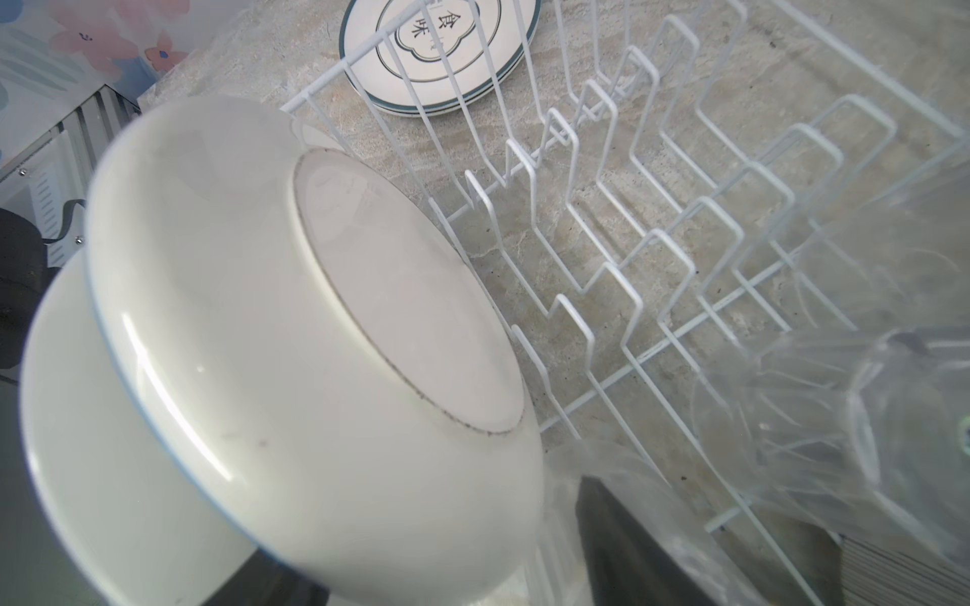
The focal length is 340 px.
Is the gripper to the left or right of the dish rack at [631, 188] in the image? left
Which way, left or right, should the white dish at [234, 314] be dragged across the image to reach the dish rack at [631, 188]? right
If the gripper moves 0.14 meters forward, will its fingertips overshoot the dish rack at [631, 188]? nope
